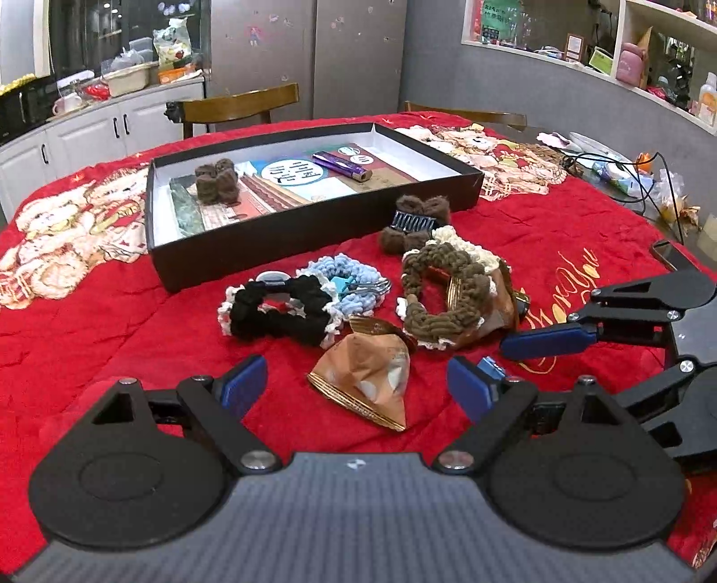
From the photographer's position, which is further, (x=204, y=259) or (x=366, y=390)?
(x=204, y=259)

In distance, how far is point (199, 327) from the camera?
0.20m

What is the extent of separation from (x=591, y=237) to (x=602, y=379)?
0.731 feet

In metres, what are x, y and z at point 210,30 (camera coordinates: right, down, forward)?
(-0.581, -0.985, 0.938)

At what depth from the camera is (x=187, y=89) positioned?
4.266ft

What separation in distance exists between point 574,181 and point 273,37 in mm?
1254

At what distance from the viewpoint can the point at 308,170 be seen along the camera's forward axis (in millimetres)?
381

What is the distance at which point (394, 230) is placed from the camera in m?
0.26

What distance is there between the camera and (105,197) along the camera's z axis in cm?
33.8

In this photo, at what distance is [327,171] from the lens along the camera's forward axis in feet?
1.25

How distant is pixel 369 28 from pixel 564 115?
94.4cm

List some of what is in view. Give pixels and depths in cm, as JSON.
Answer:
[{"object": "black tray", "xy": [313, 224], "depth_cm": 25.2}, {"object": "table", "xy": [112, 323], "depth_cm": 18.9}]

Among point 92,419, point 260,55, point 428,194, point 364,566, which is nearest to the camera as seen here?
point 364,566

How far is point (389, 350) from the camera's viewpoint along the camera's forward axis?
0.511 feet

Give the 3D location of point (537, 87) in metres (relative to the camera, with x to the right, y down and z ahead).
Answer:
(0.645, -0.702, 0.935)

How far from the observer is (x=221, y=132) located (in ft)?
1.72

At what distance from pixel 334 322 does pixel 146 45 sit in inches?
80.89

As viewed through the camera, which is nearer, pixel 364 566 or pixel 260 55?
pixel 364 566
